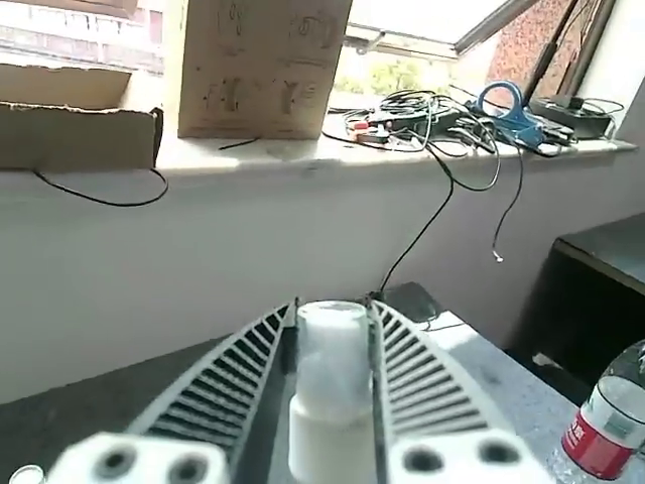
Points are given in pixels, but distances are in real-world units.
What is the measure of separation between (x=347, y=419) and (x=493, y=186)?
0.622 meters

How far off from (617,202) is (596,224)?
6.5 centimetres

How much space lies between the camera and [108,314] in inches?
19.15

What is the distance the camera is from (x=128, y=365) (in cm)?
53.7

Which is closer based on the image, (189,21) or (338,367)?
(338,367)

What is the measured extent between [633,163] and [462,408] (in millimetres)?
1090

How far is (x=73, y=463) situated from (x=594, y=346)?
1160 millimetres

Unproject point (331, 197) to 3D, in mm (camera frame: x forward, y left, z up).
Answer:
(588, -12, 57)

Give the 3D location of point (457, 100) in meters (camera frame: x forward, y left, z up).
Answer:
(0.682, -0.201, 0.210)

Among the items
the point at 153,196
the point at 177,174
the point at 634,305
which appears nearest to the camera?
the point at 153,196

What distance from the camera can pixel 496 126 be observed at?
2.206ft

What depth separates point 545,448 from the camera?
538mm

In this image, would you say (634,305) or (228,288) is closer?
(228,288)

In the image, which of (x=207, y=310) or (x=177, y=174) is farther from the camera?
(x=207, y=310)

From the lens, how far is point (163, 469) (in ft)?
0.234

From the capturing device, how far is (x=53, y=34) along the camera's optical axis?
0.701 m

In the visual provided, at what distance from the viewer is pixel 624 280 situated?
2.792ft

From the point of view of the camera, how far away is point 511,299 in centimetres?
100.4

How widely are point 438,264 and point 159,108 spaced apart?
1.830 feet

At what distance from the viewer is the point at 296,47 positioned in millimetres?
467

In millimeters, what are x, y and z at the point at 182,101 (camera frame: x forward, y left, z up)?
(444, 135, 136)

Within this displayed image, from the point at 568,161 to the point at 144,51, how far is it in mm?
754

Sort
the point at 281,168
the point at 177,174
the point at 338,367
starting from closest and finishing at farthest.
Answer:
the point at 338,367
the point at 177,174
the point at 281,168
